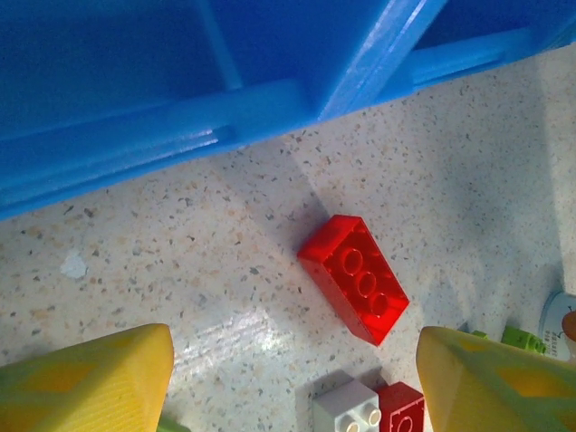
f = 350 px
**Question:** How far into the scene is the white brick at (348, 410), counting from the camera in millimeters?
**Answer:** 180

**Question:** nearer the camera? the spot at (84, 168) or the red brick at (354, 278)
**Answer:** spot at (84, 168)

**Question:** If you measured straight from the white brick at (348, 410) to the spot at (228, 15) with a ruler, what would you get in millimeters?
**Answer:** 188

**Question:** Please tell me the depth of the spot at (372, 192) as seen from the camera. (in millimeters)
**Answer:** 204

**Question:** Estimate the distance from the camera to the spot at (80, 82). (in millimeters)
**Answer:** 118

**Question:** How far is the spot at (483, 115) from me, looking through this camera in millimeters?
**Answer:** 263

